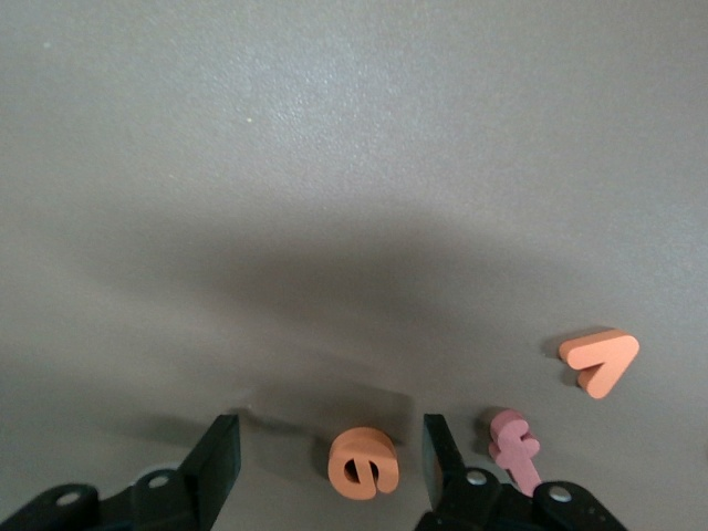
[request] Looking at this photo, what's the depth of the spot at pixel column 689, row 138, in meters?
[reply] 0.14m
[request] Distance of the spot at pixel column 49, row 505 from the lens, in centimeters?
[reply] 10cm
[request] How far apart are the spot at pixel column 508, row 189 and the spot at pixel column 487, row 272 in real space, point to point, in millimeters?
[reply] 29mm
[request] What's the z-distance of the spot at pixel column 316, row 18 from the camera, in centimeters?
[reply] 13cm
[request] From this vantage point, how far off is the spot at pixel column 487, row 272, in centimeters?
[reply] 15cm
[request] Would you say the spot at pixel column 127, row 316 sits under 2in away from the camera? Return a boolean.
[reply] false
